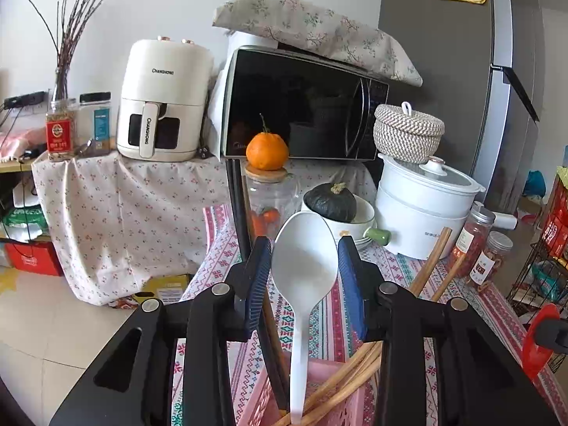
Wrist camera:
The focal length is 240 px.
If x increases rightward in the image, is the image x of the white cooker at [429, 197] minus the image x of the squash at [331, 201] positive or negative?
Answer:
Positive.
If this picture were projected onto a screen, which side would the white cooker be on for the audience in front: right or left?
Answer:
Right.
